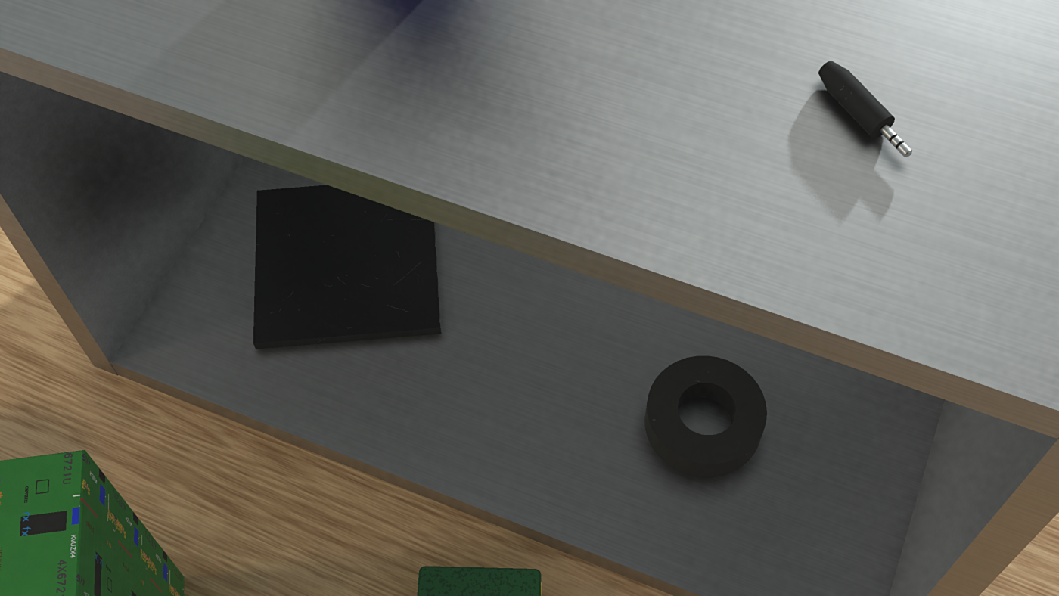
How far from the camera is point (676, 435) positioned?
69.6cm

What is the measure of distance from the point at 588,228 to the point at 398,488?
329 mm

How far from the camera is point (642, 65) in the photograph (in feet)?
1.541

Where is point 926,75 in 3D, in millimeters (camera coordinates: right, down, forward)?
(145, -81, 465)

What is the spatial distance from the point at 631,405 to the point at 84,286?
30.9 centimetres

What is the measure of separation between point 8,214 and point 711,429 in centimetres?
38.6

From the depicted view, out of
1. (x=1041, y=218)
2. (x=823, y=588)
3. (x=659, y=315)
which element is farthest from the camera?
(x=659, y=315)

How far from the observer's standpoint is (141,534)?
62.0 cm

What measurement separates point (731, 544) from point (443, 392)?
183 mm

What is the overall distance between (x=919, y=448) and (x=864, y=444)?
3.0 centimetres

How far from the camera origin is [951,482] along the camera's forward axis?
59.5 centimetres

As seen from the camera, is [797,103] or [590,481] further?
[590,481]

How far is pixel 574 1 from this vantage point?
48.6 centimetres

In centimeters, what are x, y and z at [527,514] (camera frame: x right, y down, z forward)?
(-0.1, 11.8, 69.4)

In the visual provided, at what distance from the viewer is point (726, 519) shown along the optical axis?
69.1 centimetres

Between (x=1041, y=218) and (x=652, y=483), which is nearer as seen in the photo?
(x=1041, y=218)

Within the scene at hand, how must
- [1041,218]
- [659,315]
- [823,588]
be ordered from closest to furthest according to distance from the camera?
[1041,218] → [823,588] → [659,315]

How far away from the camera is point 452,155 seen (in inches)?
17.72

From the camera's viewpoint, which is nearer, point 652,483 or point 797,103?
point 797,103

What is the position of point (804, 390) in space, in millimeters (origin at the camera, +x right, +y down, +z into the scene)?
(158, 53, 729)

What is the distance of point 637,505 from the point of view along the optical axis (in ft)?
2.282

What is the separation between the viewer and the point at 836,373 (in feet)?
2.410

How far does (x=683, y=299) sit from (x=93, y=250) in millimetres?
387
